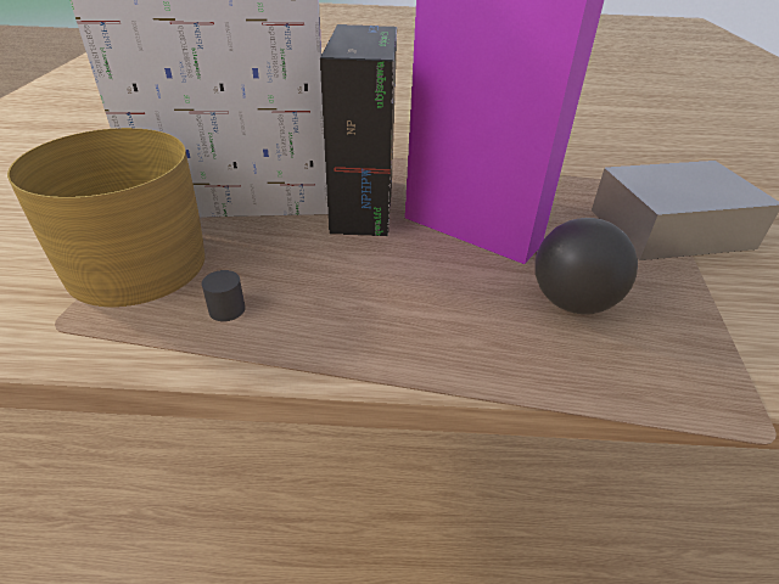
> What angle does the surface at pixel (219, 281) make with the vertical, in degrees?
approximately 90°
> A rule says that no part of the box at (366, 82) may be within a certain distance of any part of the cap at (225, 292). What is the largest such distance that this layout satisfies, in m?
approximately 0.11 m
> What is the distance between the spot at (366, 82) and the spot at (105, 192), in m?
approximately 0.23 m
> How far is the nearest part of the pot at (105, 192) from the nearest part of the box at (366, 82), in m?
approximately 0.10 m
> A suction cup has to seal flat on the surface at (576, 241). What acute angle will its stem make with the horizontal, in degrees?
approximately 55°
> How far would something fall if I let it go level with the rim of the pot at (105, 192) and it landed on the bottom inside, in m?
approximately 0.08 m
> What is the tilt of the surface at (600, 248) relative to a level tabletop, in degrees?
approximately 35°
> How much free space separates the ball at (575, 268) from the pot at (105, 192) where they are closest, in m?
approximately 0.25 m
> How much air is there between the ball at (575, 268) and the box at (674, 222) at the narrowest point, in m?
approximately 0.06 m
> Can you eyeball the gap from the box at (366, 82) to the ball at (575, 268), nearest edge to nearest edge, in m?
approximately 0.13 m
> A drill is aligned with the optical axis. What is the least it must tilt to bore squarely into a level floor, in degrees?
approximately 51°
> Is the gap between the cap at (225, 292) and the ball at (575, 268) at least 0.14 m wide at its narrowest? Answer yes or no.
yes
